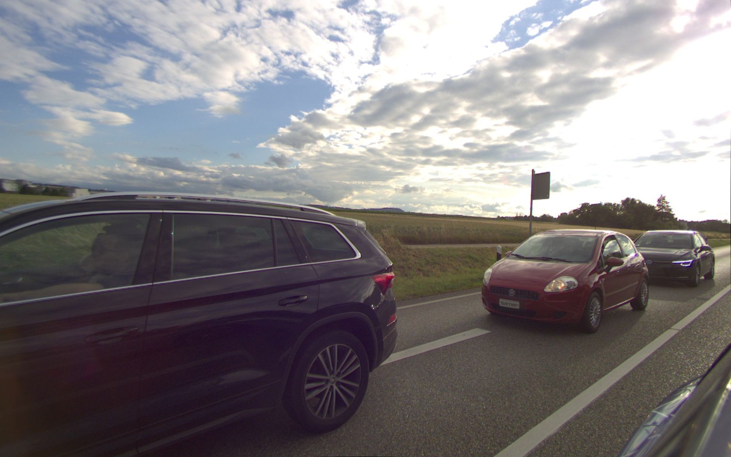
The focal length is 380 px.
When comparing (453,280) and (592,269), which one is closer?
(592,269)

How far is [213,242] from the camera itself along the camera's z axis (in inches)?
95.9

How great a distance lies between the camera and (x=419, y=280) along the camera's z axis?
34.1 feet

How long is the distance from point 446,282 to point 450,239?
1290 centimetres

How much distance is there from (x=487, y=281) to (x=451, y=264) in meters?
8.42

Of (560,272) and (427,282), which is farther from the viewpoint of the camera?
(427,282)

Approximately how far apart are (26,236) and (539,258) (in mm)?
6208

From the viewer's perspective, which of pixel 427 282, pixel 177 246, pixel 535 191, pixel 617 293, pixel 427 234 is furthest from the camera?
pixel 427 234

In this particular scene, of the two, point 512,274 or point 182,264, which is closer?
point 182,264

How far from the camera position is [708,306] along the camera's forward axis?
7.18m

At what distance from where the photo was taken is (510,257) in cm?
642

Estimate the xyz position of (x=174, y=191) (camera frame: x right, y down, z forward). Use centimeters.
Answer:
(-113, -19, 230)

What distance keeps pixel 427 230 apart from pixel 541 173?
24.8 feet

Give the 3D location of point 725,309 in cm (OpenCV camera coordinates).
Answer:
(666, 150, 690)

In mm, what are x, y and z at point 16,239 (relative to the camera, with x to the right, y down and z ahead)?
(-1605, 69, 1765)

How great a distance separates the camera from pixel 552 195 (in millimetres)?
14273

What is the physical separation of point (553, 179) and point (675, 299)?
711cm

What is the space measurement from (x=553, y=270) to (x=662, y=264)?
22.0 ft

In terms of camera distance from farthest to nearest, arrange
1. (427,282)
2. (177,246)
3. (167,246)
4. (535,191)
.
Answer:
(535,191) → (427,282) → (177,246) → (167,246)

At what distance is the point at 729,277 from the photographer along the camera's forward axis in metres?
11.6

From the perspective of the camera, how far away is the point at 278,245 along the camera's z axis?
8.75 ft

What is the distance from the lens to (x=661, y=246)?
10511 millimetres

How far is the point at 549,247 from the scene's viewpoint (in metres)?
7.49
